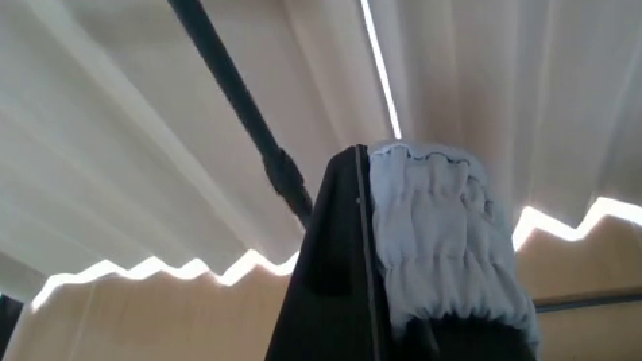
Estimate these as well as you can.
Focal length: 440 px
Comparing the spot at pixel (592, 233) and the spot at pixel (302, 204), the smaller distance from the camera belongs to the spot at pixel (302, 204).
The Euclidean distance from the spot at pixel (256, 216) to the spot at pixel (302, 204) measures 70.3 centimeters.
Of the spot at pixel (166, 100) and the spot at pixel (256, 216), the one farther from the camera is the spot at pixel (256, 216).
From where the picture was taken, the spot at pixel (89, 53) is about 75.6 centimeters away.
Of the spot at pixel (197, 186) and the spot at pixel (475, 92), the one nearer the lens is the spot at pixel (475, 92).
